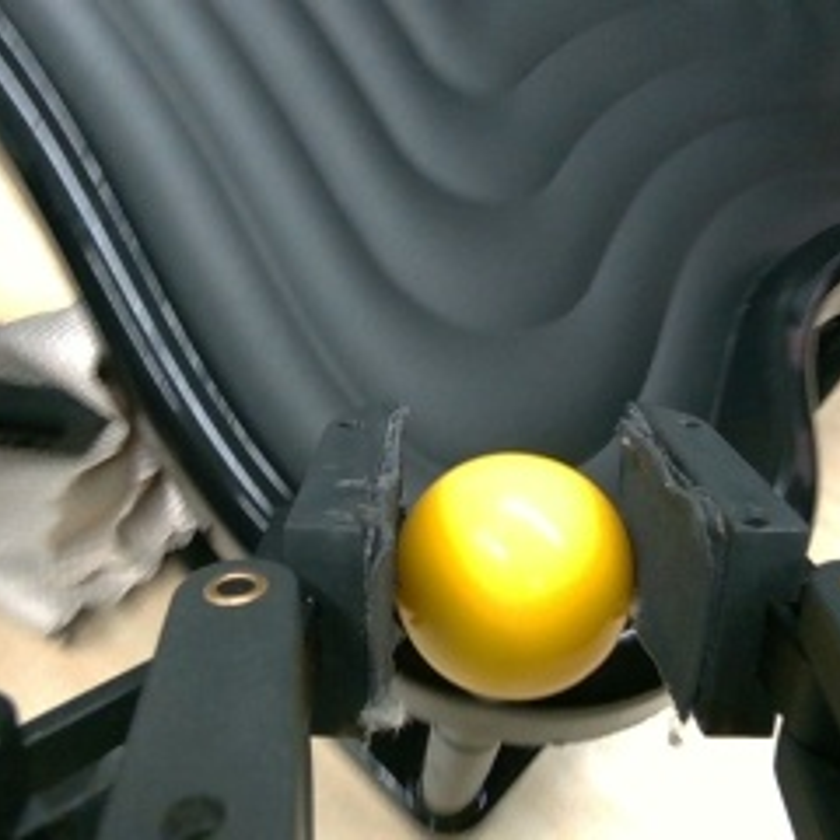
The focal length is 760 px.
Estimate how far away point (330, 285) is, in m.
0.159
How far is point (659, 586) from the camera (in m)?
0.087
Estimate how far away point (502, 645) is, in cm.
8.7
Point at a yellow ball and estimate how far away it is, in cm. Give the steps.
Location: (512, 568)
Edge pixels: (514, 453), (514, 701)
Span in the image = 701 - 453 = 248 px
Real span ~ 3.0 cm
Depth = focal length * real span / span in the image = 760 * 3.0 / 248 = 9.2 cm
